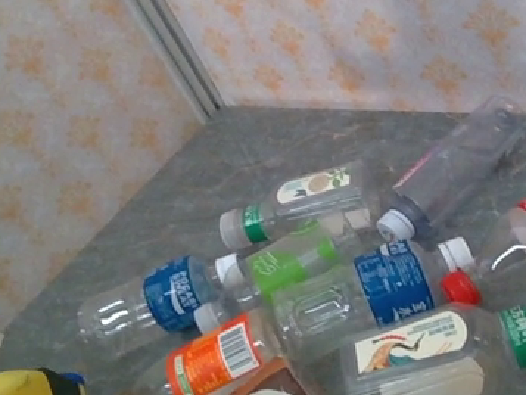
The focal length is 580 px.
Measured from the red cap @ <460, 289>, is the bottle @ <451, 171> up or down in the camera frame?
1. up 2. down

1

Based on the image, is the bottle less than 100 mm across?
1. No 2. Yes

2

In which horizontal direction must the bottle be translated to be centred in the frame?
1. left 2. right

1

